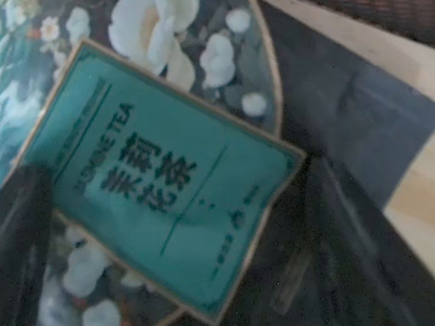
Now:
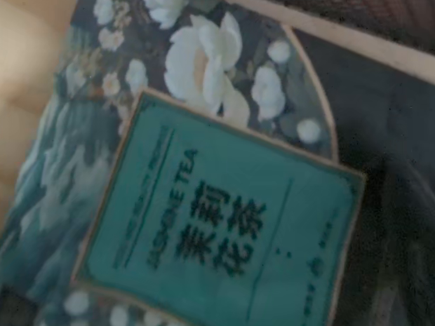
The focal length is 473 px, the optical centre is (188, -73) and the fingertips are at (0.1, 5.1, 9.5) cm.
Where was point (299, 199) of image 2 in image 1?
[231, 163]
